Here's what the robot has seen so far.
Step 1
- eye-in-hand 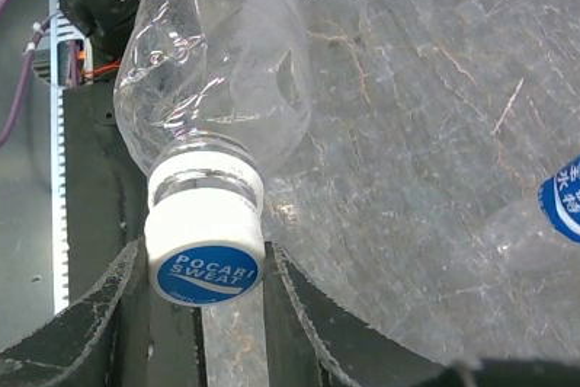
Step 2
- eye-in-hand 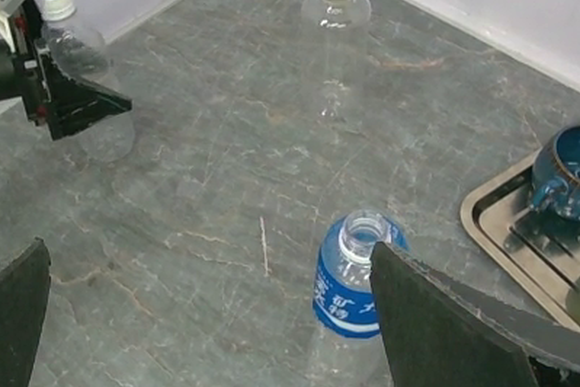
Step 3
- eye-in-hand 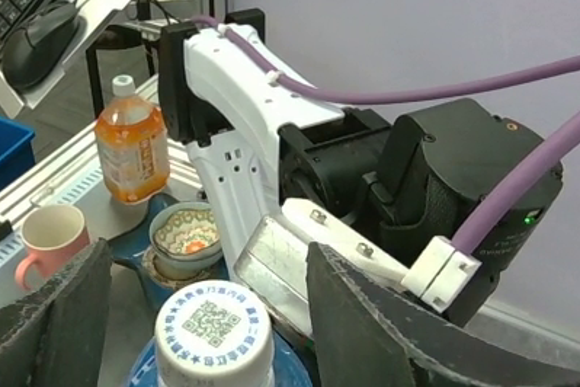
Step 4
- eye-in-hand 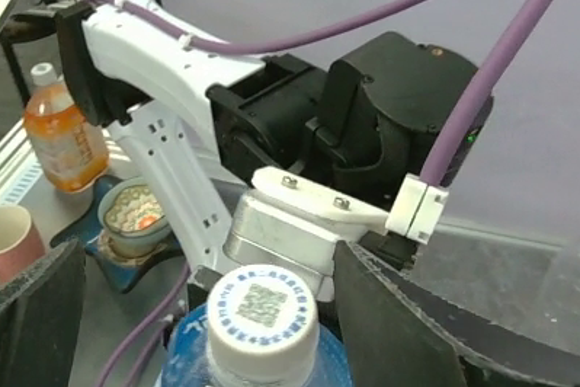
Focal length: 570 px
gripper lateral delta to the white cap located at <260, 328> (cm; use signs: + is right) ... 1.3
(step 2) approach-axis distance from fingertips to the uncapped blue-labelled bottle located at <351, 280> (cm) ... 9.9
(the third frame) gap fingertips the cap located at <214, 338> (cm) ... 2.1
